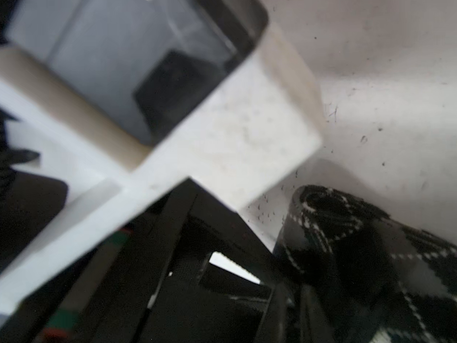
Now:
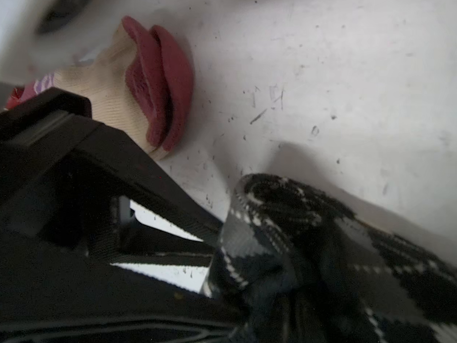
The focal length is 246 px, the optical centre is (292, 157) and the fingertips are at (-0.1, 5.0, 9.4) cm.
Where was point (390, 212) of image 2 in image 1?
[427, 204]
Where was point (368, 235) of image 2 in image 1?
[402, 230]
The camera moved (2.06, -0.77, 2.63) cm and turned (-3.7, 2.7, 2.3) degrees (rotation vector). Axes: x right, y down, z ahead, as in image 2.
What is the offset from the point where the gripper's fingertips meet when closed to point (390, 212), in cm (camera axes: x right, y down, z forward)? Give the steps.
In image 1: (427, 204)
Lens distortion: small
With the camera's turn undone = (427, 204) rotated by (3.7, -2.7, -2.3) degrees = (413, 182)
Shift in y = 182 − 212 = -30 px
Pixels from centre = 182 − 157 = 25 px
Depth = (focal length × move down − pixels from centre × move ahead) ÷ shift = (246 × (-0.77) − 25 × 2.63) ÷ (-30) = (-189.42 − 65.75) ÷ (-30) = -255.17 ÷ (-30) = 8.5 cm
Right of the camera = (x − centre x) × depth ÷ focal length = (390 − 292) × 8.5 ÷ 246 = 3.4 cm
Down from the camera = (y − centre y) × depth ÷ focal length = (212 − 157) × 8.5 ÷ 246 = 1.9 cm
Offset = (right, down, depth) − fingertips = (3.4, 1.9, 8.5) − (-0.1, 5.0, 9.4) = (3.5, -3.1, -0.9) cm
Between the fingers? no
